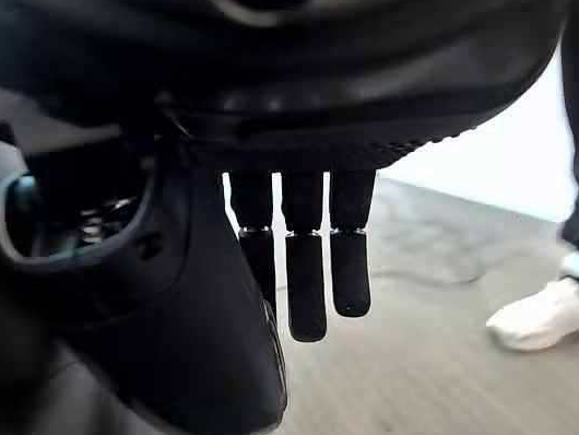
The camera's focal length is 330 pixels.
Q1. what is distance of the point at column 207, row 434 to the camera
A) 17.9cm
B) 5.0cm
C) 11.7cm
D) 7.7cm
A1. D)

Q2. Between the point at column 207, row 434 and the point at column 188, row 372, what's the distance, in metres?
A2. 0.021m.

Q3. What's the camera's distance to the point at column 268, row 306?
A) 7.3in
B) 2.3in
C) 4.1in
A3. C)

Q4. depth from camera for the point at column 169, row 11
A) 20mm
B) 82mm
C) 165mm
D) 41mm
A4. D)

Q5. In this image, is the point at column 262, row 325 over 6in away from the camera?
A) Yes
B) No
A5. B)

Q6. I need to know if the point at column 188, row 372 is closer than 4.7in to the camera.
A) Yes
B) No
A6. A)

